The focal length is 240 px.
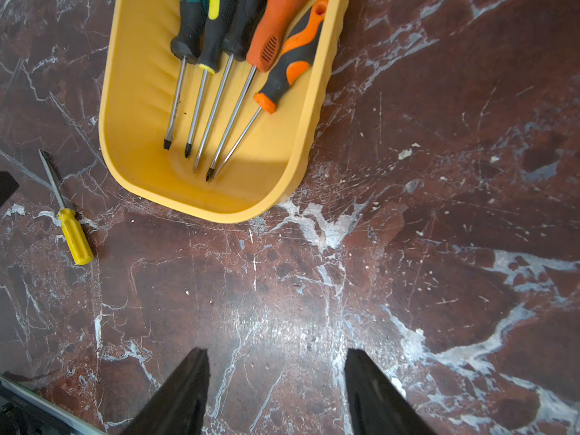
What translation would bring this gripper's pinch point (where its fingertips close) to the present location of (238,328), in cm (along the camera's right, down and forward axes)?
(-4.2, 4.4, 12.8)

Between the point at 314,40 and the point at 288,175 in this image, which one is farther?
the point at 314,40

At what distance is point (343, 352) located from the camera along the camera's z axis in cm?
19.7

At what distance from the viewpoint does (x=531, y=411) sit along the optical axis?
0.165 metres

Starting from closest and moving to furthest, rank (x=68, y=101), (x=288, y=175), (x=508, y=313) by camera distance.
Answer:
(x=288, y=175) → (x=508, y=313) → (x=68, y=101)

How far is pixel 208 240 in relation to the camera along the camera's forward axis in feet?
0.756

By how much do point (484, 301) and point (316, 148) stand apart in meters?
0.153

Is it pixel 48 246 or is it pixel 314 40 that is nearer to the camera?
pixel 314 40

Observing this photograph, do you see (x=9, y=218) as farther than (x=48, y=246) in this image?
Yes

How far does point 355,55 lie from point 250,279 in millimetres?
190

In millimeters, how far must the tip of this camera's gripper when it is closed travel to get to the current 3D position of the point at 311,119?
114

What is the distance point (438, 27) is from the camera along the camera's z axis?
0.176 m

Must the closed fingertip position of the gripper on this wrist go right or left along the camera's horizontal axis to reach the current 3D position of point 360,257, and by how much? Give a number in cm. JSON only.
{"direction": "right", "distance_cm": 5.9}

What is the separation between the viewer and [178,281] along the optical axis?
24.1cm

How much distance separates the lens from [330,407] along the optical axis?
0.201 meters

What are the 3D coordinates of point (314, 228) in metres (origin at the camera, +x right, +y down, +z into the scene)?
(0.019, 0.008, 0.202)

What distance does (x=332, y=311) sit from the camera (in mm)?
199

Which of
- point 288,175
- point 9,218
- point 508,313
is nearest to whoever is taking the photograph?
point 288,175

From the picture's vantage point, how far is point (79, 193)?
280 mm

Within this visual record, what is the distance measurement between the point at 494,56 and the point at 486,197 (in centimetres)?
8.5

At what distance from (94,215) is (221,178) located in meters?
0.178

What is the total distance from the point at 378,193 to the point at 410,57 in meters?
0.091

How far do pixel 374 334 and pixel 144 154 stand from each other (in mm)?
234

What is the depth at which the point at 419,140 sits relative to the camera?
0.180 m

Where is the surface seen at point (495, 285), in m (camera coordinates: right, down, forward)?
(0.134, 0.041, 0.169)

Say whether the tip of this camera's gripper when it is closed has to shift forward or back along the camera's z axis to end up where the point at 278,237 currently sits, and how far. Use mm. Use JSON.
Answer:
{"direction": "forward", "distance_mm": 116}

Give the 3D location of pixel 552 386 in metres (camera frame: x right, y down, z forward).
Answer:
(0.163, 0.098, 0.162)
